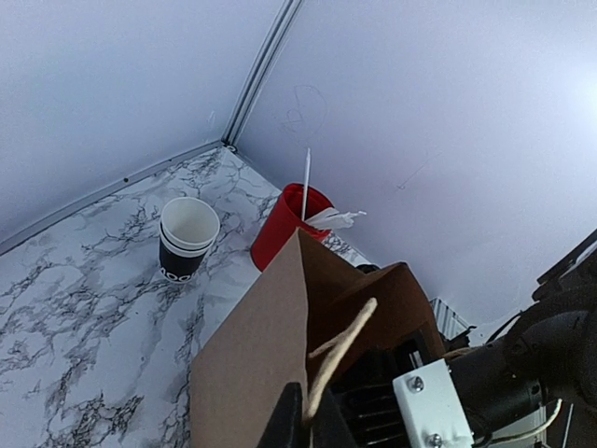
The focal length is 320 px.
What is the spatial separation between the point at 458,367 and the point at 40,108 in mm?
547

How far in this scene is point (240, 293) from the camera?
534 millimetres

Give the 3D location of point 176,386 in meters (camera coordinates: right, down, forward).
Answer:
(-0.178, 0.218, 0.378)

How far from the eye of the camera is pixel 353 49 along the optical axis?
614 millimetres

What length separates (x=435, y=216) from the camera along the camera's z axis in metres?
0.702

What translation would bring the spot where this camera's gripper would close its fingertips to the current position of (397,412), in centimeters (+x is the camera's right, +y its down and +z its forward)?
(3.4, 1.5, 0.9)

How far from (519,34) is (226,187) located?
0.714 meters

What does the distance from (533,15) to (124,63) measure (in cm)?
74.7

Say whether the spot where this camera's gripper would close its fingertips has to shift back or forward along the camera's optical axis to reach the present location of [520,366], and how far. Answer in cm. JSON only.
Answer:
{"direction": "forward", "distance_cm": 4.5}

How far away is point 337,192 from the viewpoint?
0.797m

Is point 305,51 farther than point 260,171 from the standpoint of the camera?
No

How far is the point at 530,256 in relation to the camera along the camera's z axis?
62.1cm

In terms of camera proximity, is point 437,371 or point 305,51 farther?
point 305,51

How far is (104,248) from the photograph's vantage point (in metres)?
0.458

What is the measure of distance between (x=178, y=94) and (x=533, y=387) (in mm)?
685

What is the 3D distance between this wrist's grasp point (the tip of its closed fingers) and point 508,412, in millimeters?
132

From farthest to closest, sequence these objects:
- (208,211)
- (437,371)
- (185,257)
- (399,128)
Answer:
(399,128)
(208,211)
(185,257)
(437,371)

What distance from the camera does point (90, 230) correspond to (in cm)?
46.3

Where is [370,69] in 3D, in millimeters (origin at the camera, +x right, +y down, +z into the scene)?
(145, -350, 618)

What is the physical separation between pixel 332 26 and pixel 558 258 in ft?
2.477

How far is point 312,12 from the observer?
1.993 feet

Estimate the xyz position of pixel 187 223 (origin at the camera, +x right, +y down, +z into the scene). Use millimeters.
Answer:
(-166, -9, 429)

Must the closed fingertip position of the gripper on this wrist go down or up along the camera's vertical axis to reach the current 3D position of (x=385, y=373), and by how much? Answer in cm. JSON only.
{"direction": "down", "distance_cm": 3.4}

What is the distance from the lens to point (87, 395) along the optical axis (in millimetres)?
306

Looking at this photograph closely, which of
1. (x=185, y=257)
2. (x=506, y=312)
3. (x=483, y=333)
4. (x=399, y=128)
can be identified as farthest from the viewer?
(x=506, y=312)

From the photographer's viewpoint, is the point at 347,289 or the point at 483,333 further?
the point at 483,333

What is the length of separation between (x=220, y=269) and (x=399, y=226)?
0.446 meters
